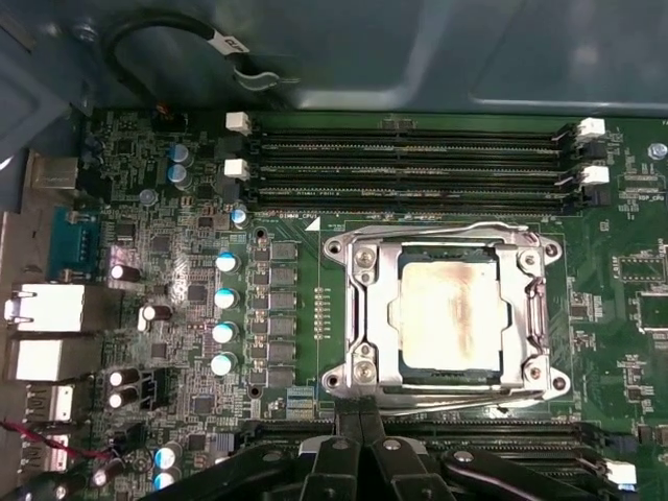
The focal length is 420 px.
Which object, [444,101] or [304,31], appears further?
[444,101]

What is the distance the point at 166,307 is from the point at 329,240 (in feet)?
0.24

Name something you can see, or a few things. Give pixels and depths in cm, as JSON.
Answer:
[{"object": "closed cpu cover", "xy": [368, 312], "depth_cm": 17.0}, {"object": "green motherboard", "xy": [617, 312], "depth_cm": 17.6}]

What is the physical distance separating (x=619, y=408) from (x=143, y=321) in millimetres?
201

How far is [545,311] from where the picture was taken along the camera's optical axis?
171 millimetres

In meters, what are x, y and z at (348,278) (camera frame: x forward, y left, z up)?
(0.172, -0.007, -0.010)

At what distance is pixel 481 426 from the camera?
167 millimetres

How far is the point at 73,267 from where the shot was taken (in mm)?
171

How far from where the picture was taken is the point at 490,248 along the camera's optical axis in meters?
0.17

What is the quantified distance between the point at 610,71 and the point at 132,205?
202mm

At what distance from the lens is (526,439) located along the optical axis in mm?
165

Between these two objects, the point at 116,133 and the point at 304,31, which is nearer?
the point at 304,31

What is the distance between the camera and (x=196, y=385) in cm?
17.0

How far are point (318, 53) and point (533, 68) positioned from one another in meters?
0.08

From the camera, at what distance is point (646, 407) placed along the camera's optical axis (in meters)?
0.17

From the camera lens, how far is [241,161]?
0.16 meters

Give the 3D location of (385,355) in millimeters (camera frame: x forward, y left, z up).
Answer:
(166, -21, -40)

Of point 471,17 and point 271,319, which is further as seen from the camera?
point 271,319
